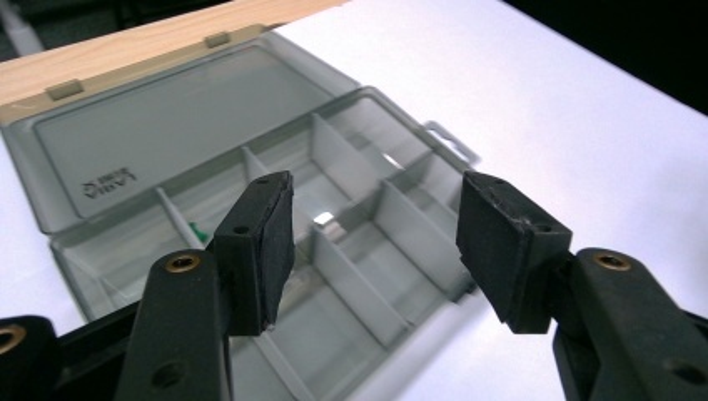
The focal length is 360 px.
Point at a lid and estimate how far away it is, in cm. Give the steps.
Location: (97, 149)
Opposite edges: (20, 177), (294, 46)
Size in the image = √((294 − 20)² + (177 − 46)²) = 304 px
True size ≈ 20.3 cm
Distance = focal length × true size / size in the image = 360 × 20.3 / 304 = 24.0 cm
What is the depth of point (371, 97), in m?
0.244
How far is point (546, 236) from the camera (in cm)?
7.5
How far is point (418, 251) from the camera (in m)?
0.207
